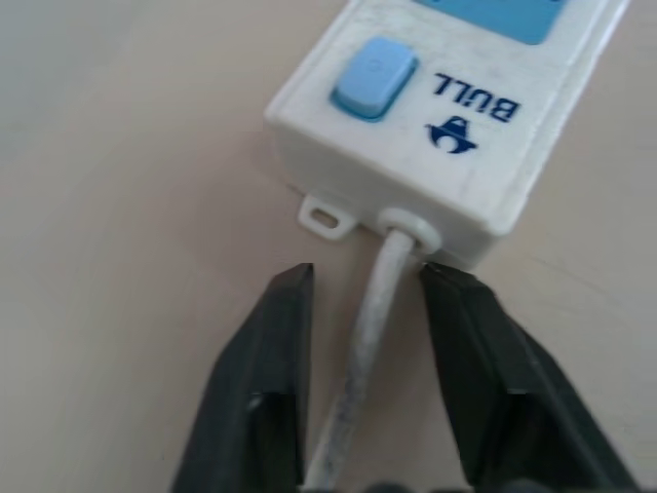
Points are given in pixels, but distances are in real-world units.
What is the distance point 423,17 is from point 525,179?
4.8 centimetres

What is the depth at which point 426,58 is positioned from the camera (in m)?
0.10

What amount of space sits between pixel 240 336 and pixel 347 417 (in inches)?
1.14

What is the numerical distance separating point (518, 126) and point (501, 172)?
13 mm

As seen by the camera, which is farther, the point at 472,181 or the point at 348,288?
the point at 348,288

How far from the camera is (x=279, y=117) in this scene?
0.10 metres

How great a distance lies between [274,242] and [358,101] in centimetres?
4.4

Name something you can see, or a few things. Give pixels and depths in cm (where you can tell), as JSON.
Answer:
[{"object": "blue switch", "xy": [375, 76], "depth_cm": 9.7}, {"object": "white cord", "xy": [361, 348]}]

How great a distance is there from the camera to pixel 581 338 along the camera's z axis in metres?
0.10

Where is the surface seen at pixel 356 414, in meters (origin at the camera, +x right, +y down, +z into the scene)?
(0.006, 0.034, 0.083)

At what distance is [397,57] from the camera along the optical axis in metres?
0.10

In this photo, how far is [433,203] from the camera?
87 mm

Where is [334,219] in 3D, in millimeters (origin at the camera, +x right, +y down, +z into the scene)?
(2, -8, 114)

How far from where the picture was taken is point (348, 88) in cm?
9.5

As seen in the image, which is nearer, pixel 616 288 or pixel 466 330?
pixel 466 330

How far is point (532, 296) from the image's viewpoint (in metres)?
0.10

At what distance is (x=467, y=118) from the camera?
90 millimetres
